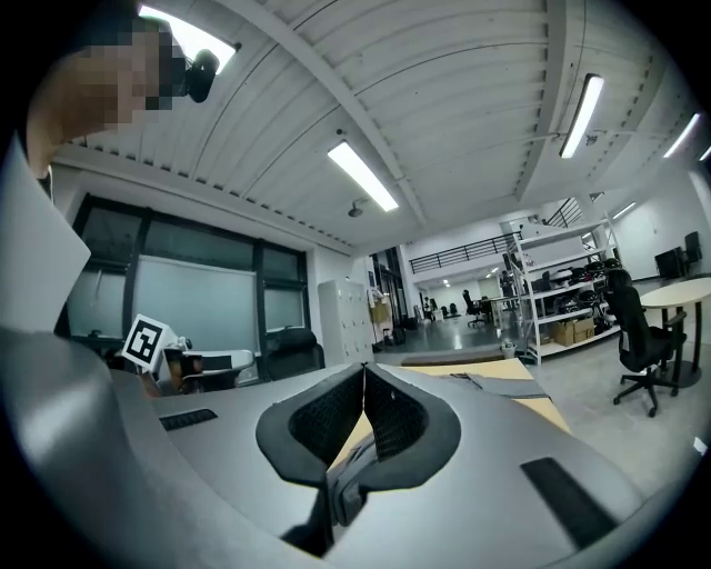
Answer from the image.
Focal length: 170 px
Operator: How far away does the spot at pixel column 292, row 280 sit from the point where this was shot, in cm? Spell it out.
Robot: two hundred eighty-one centimetres
Operator: Give the pixel coordinates of any tabletop.
Robot: column 490, row 369
Operator: camera to the spot at pixel column 273, row 152 distance pls
(in cm) Spell it out.
Robot: one hundred thirty-four centimetres
